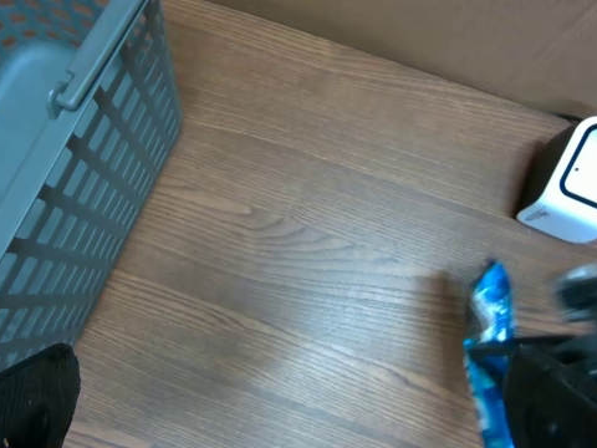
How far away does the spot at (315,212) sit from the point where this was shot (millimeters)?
493 mm
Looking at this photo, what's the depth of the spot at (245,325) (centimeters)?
46.0 cm
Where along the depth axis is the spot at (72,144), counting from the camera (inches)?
9.8 in
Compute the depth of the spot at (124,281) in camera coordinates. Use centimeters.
46.0 cm
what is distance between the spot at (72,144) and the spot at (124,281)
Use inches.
9.7 in
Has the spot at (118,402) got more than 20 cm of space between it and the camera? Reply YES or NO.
YES
